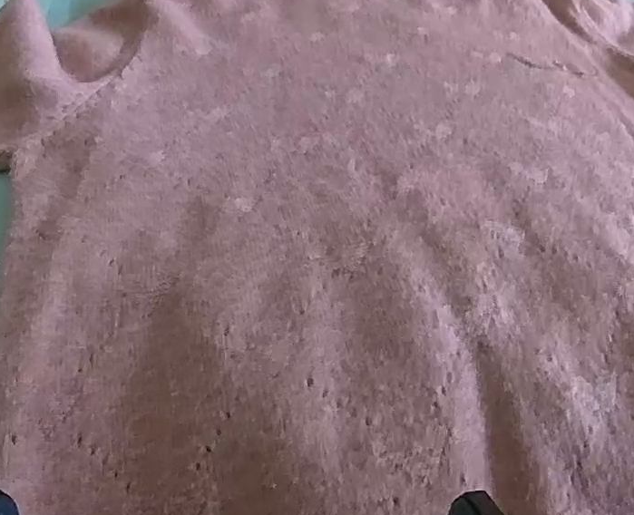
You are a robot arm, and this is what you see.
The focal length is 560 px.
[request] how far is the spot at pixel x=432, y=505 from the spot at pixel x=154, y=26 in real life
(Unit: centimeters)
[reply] About 33.0 cm.
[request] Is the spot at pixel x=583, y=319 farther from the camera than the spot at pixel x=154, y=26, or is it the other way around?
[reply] The spot at pixel x=154, y=26.
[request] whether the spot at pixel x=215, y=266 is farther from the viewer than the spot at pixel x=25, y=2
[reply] No.
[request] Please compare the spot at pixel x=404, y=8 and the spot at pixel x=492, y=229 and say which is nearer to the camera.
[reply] The spot at pixel x=492, y=229.
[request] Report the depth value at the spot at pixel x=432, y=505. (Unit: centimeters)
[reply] About 13.0 cm.
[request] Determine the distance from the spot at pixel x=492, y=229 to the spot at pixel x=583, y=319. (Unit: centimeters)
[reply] About 5.1 cm.
